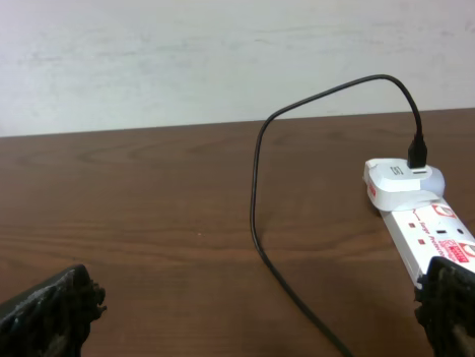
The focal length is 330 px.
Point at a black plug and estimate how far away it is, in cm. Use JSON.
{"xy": [417, 153], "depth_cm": 32.5}
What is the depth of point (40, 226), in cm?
39.9
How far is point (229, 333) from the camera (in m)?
0.258
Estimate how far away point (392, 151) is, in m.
0.471
